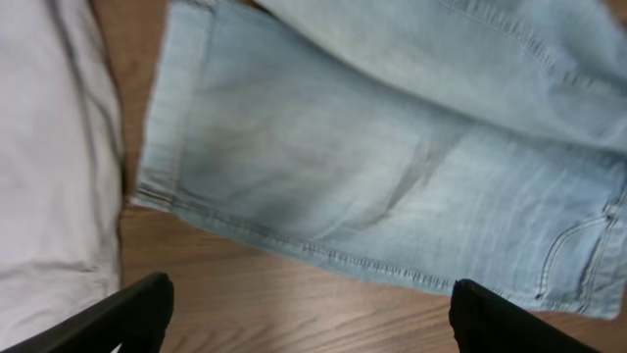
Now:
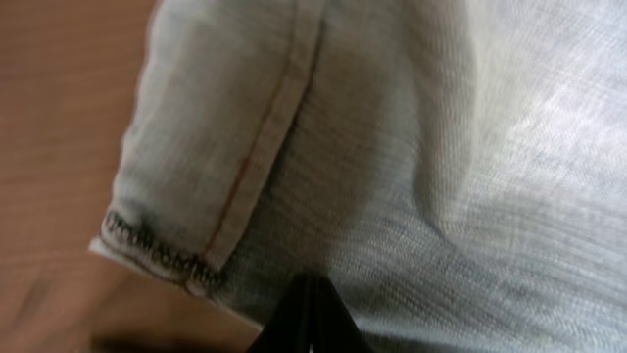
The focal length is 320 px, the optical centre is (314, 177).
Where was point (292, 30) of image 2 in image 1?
out of view
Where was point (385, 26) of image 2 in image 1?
out of view
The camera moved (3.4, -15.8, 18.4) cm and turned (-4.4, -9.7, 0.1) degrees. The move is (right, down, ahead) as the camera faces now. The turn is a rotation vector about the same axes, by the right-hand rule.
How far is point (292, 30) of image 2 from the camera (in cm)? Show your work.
Same point in image 1: out of view, so can't triangulate
Estimated depth ≈ 8.4 cm
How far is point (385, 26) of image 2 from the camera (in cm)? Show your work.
Same point in image 1: out of view, so can't triangulate
Estimated depth ≈ 8.1 cm
